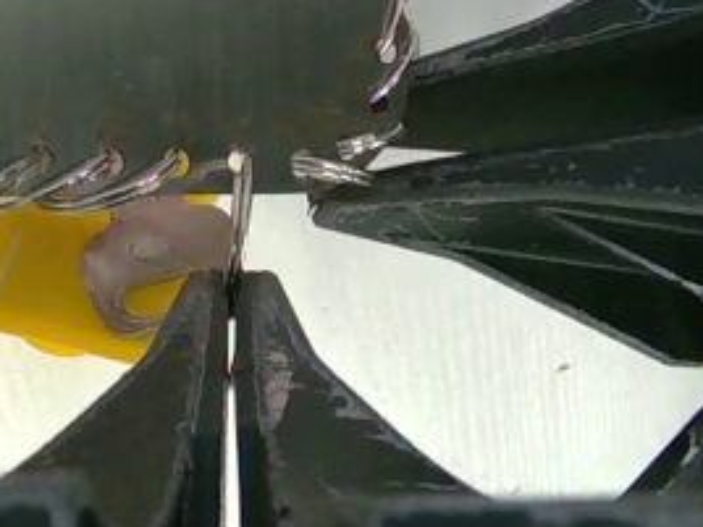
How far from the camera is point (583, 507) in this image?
3.6cm

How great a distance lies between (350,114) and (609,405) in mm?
214

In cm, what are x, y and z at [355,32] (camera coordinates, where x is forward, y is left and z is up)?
(15.8, -0.1, 3.6)

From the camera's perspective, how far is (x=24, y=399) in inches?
7.12

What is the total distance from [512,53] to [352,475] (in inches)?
3.97

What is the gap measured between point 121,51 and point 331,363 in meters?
0.115

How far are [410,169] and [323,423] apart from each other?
0.077 meters

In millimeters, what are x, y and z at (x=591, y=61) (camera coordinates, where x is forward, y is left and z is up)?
(164, -38, 32)

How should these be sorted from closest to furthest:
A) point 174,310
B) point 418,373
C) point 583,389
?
1. point 174,310
2. point 418,373
3. point 583,389

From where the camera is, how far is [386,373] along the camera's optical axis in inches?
10.10

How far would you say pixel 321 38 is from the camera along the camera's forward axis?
15.6cm

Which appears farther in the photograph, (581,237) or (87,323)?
(581,237)

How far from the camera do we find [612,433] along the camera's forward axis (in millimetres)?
353

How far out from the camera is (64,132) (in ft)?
0.453

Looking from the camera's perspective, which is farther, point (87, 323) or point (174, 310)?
point (87, 323)

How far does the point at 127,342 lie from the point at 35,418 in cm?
4.3

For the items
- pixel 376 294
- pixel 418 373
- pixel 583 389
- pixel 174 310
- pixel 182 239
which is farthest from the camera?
pixel 583 389

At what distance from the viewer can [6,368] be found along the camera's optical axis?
0.176 metres

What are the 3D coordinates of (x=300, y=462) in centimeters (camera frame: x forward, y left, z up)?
(8.3, 0.4, -1.6)

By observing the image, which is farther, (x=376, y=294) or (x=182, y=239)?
(x=376, y=294)

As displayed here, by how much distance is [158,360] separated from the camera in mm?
107

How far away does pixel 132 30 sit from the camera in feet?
0.467

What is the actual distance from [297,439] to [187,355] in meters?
0.025
